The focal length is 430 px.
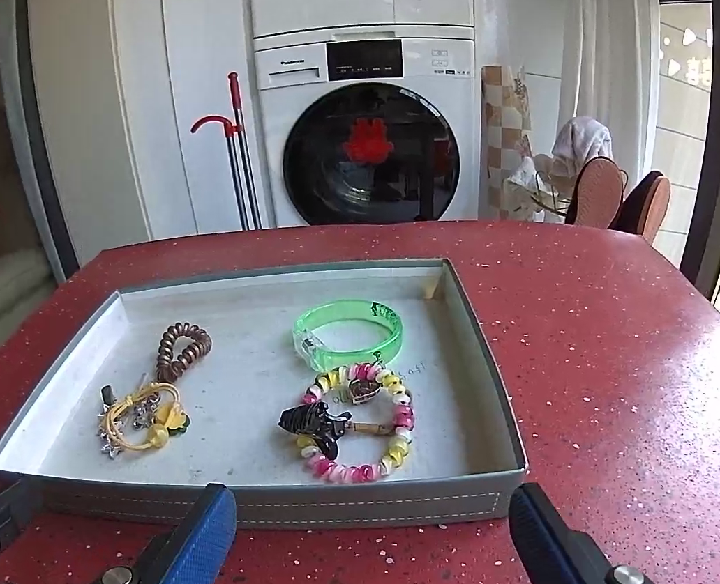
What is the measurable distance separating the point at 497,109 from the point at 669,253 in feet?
2.627

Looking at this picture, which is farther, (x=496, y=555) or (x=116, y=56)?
(x=116, y=56)

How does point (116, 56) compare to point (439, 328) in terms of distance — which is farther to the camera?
point (116, 56)

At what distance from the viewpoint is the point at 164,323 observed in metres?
0.346

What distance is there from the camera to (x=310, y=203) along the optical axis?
1.254 metres

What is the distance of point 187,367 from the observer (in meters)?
0.260

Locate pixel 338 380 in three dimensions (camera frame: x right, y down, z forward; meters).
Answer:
(-0.012, 0.050, 0.236)

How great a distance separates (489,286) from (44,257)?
48.04 inches

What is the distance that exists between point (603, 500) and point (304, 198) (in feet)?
3.864

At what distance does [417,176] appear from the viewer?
47.11 inches

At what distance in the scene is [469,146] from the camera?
1.152 meters

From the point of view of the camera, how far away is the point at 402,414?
8.33 inches

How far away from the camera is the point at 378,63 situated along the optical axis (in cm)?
104.4

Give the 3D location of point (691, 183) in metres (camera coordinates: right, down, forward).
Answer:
(1.110, -0.442, 1.121)

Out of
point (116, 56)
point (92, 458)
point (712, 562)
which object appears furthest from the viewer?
point (116, 56)

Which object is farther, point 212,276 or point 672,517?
point 212,276

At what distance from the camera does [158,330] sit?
33.4 cm

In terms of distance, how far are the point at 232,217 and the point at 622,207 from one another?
1.074m

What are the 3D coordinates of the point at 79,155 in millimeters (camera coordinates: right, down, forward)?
(-689, -379, 874)

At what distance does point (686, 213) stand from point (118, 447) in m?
1.643

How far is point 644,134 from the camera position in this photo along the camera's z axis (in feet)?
2.781

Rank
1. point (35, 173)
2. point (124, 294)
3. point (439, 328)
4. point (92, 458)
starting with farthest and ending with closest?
point (35, 173), point (124, 294), point (439, 328), point (92, 458)

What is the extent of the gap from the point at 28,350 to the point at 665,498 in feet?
1.772
